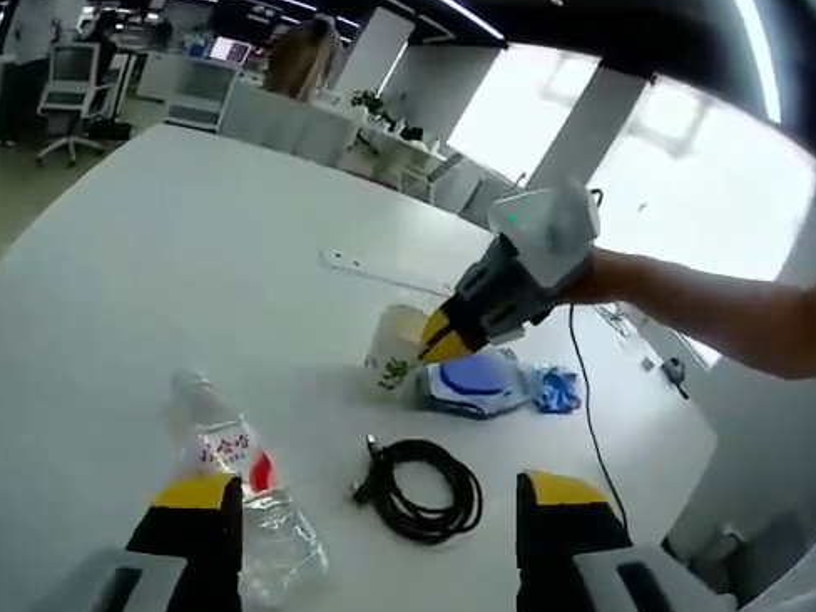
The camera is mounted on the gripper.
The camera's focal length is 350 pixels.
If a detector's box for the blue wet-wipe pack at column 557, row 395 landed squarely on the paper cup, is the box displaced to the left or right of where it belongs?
Left
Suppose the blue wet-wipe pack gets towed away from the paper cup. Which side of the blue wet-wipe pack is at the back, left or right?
Left
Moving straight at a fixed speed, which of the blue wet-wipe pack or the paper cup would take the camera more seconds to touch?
The blue wet-wipe pack
